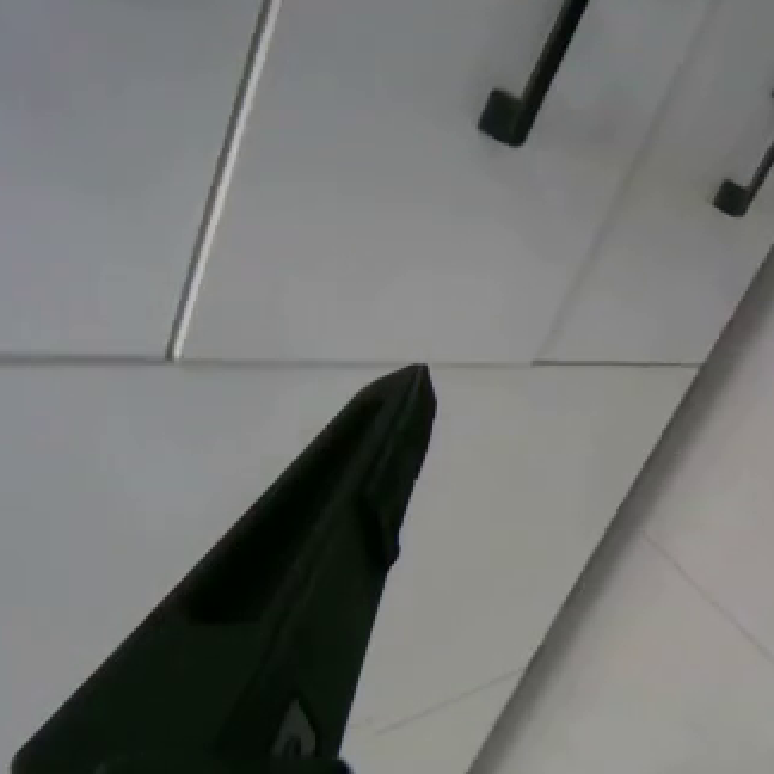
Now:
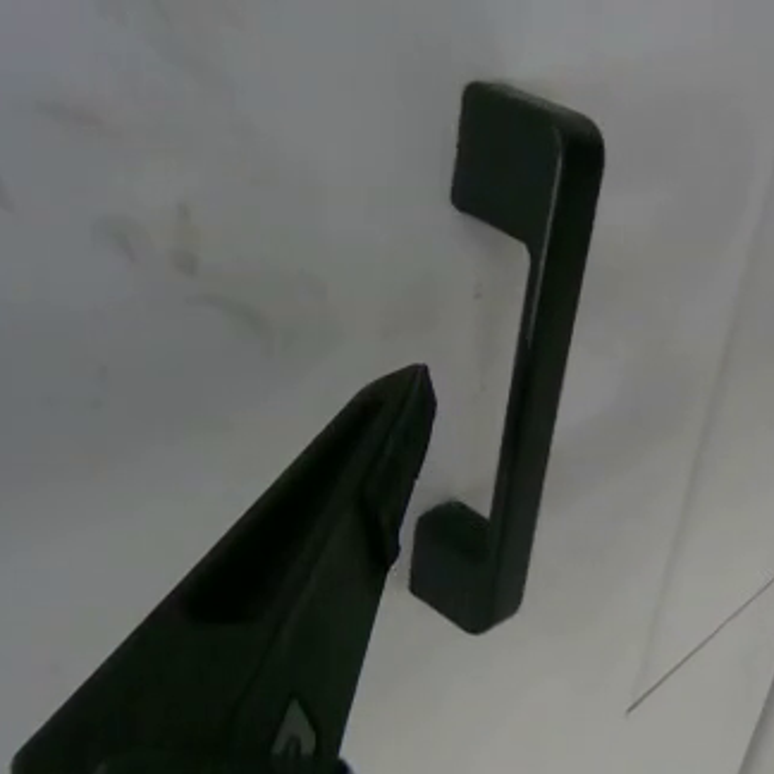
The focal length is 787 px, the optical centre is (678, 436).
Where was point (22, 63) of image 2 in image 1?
out of view
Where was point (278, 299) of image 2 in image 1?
out of view
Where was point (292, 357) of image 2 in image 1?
out of view
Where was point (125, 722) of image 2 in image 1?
on the gripper
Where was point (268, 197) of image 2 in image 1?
out of view
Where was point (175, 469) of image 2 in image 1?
out of view
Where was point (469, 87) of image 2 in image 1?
out of view
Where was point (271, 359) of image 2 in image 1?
out of view
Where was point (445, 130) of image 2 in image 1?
out of view
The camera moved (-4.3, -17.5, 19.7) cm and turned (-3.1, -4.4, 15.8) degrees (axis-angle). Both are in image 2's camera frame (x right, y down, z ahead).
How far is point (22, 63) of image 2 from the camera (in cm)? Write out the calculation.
Match in image 1: out of view, so can't triangulate
Depth by eye: about 8.7 cm
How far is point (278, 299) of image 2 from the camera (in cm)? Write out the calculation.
Match in image 1: out of view, so can't triangulate
Depth by eye: about 12.2 cm
